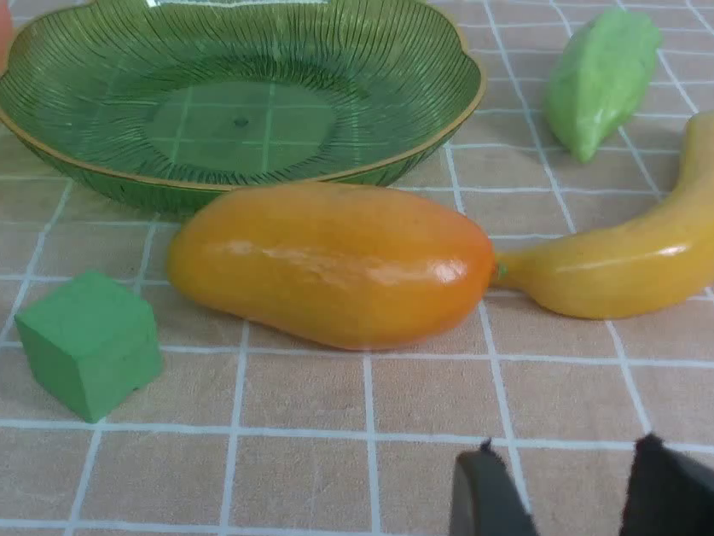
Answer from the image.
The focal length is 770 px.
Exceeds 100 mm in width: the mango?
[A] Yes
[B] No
[B] No
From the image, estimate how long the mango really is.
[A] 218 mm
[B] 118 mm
[B] 118 mm
